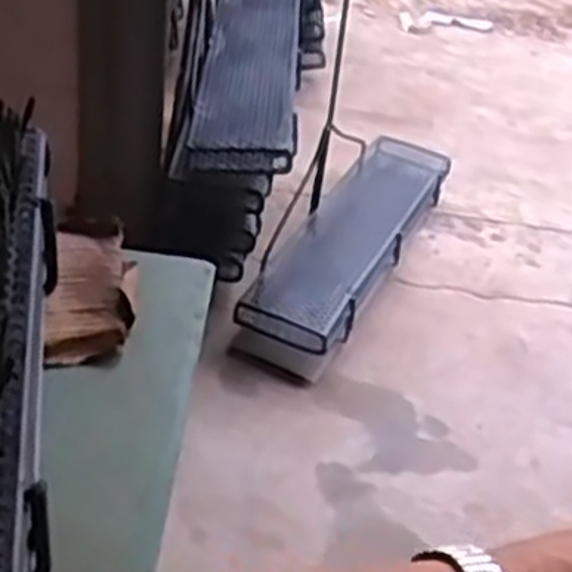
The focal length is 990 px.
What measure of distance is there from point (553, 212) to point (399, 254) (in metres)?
0.444

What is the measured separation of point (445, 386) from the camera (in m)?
1.535

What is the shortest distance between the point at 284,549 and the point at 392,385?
0.340 m

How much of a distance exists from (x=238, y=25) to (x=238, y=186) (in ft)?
1.136

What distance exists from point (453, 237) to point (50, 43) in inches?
32.32

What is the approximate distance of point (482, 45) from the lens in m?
2.789

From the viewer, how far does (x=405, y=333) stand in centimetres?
159.7

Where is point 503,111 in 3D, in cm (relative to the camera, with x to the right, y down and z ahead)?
(52.9, -42.4, 239.8)

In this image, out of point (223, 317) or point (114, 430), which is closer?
point (114, 430)

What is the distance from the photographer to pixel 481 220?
192.3 cm

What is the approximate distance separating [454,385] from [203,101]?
57.6 cm

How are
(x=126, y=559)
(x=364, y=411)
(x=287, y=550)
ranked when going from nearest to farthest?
(x=126, y=559) → (x=287, y=550) → (x=364, y=411)

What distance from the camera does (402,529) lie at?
133.6 cm

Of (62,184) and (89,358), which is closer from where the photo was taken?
(89,358)

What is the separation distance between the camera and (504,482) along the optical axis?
1430mm

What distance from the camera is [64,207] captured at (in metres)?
1.545

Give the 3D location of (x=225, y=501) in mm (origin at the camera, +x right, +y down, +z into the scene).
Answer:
(-79, 279, 1315)

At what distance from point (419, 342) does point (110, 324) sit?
1004mm

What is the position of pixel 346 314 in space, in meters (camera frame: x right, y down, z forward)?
(0.092, 0.042, 1.525)

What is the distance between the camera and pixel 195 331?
0.657 m

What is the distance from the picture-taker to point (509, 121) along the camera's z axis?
235.4cm

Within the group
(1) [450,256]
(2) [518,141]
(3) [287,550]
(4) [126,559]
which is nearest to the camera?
(4) [126,559]

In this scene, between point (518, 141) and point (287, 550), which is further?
point (518, 141)
